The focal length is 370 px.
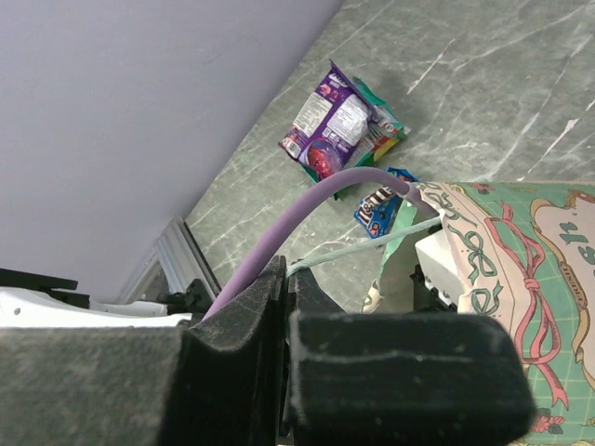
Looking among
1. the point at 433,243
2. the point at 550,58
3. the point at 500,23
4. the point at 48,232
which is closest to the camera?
the point at 433,243

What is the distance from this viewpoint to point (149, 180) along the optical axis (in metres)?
0.78

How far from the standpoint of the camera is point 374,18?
0.67 meters

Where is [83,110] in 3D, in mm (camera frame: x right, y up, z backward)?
(-383, 191, -627)

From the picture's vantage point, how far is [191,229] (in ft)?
2.70

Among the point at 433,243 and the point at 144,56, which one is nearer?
the point at 433,243

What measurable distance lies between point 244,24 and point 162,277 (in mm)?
584

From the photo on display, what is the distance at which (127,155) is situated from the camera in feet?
2.35

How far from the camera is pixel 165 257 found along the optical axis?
84.0 centimetres

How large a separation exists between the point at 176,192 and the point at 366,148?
1.580 ft

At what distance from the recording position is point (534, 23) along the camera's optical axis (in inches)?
19.30

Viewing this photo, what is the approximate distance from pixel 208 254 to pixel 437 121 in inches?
19.89

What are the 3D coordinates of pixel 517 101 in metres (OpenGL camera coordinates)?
(0.279, 0.156, -0.475)

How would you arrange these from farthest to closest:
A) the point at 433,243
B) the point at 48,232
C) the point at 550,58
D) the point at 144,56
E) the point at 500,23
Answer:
the point at 48,232
the point at 144,56
the point at 500,23
the point at 550,58
the point at 433,243

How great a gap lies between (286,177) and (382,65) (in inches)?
10.14

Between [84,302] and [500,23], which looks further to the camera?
[500,23]

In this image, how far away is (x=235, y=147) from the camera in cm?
83.8

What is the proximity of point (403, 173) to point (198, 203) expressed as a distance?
0.51m

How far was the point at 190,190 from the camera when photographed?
2.771ft

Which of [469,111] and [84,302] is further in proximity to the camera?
[469,111]

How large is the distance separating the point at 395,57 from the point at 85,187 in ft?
2.06

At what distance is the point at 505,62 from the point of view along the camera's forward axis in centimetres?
49.9

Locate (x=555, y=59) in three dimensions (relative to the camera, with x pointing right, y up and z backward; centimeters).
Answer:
(32.0, 20.5, -46.0)
